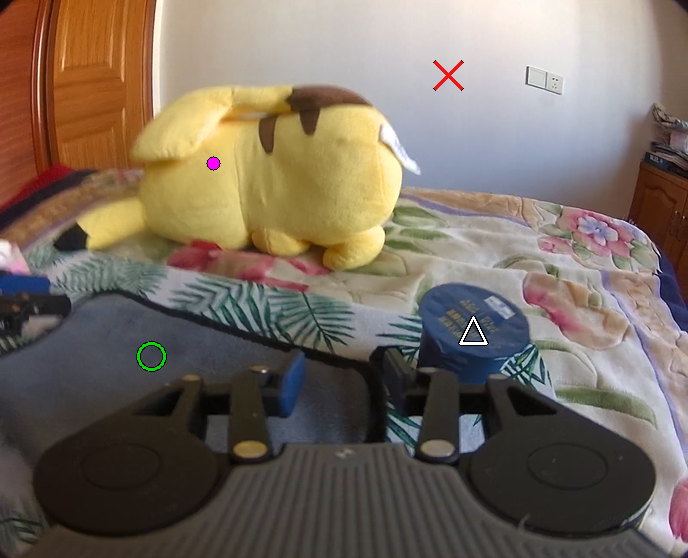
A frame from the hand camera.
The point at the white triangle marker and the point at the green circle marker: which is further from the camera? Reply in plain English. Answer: Of the point at the white triangle marker and the point at the green circle marker, the one farther from the camera is the point at the green circle marker.
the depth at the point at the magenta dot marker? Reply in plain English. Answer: The distance between the lens and the point at the magenta dot marker is 34.7 cm.
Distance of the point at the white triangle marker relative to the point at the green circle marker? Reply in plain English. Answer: The point at the white triangle marker lies at a distance from the point at the green circle marker of about 21.2 cm.
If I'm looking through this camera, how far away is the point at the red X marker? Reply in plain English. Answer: From the lens, the point at the red X marker is about 101.5 cm away.
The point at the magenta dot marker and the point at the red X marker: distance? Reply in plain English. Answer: The Euclidean distance from the point at the magenta dot marker to the point at the red X marker measures 110.0 cm.
